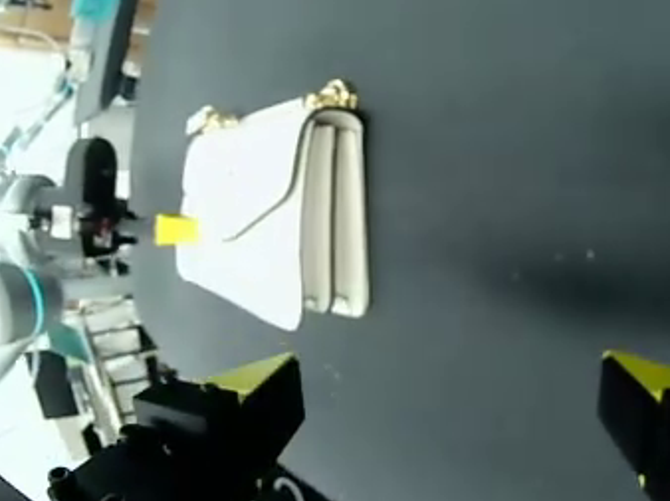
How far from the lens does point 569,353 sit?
176 mm

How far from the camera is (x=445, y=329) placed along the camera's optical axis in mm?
230

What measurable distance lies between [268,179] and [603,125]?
192 mm

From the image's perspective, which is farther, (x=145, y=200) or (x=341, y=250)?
(x=145, y=200)

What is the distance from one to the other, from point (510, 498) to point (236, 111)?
1.294 ft

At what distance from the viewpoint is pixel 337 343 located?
30.1 cm

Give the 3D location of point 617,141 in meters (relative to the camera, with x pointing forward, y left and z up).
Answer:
(0.150, -0.123, 0.047)

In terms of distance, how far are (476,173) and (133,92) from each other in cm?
136.7

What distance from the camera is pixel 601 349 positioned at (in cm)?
16.4

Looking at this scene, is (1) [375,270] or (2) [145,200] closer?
(1) [375,270]

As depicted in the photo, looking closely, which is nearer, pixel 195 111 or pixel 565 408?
pixel 565 408

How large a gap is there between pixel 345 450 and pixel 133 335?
2235 mm

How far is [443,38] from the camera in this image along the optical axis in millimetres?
215

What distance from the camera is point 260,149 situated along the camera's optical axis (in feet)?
0.887

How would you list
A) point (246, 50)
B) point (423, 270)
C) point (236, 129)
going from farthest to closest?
point (246, 50)
point (236, 129)
point (423, 270)

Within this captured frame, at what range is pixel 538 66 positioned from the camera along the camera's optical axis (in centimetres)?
17.5

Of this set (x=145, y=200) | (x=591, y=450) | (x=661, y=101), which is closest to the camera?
(x=661, y=101)

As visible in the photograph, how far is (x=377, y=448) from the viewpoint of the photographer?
28.4cm

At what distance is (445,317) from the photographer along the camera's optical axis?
0.230m

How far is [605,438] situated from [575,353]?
1.97 inches

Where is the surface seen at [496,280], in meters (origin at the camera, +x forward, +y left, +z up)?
(0.204, -0.082, -0.016)

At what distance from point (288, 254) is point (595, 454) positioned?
0.201 m

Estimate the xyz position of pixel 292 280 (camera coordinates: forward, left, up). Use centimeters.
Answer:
(24.5, 2.5, -1.7)
